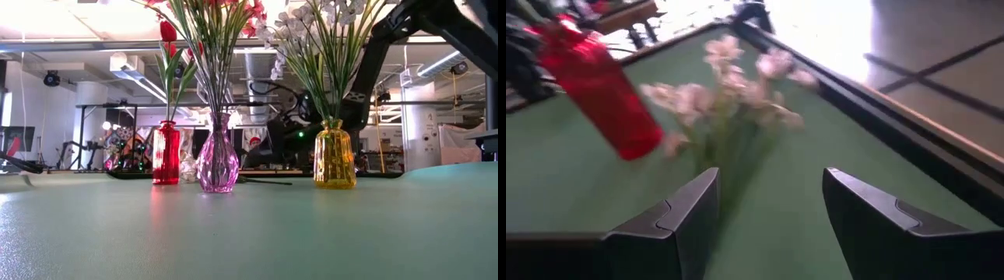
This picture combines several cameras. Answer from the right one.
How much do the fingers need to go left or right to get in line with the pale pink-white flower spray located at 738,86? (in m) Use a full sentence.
Centering the tool tip on the pale pink-white flower spray located at 738,86 calls for a sideways translation of 0.023 m left.
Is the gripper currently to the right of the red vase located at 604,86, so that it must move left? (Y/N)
Y
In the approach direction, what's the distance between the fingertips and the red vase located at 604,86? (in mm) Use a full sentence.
The axial distance from the jaws to the red vase located at 604,86 is 118 mm.
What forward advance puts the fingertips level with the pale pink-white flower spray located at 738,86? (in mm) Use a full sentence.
The fingertips would come level with the pale pink-white flower spray located at 738,86 after a forward move of 134 mm.
